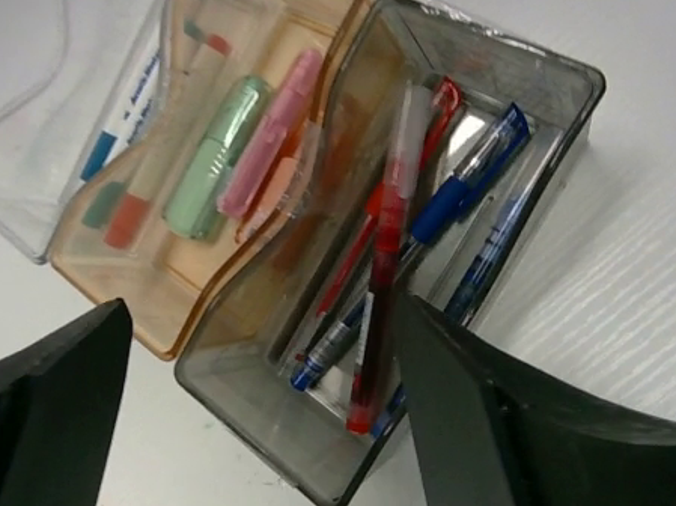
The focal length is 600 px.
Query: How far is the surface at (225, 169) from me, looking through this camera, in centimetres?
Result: 28.0
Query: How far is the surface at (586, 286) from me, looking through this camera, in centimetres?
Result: 23.5
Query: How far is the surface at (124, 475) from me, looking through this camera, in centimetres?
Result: 30.2
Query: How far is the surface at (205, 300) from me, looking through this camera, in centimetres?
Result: 22.2
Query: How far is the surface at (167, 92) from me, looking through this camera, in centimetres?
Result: 25.9
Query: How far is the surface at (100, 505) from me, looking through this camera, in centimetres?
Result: 30.6
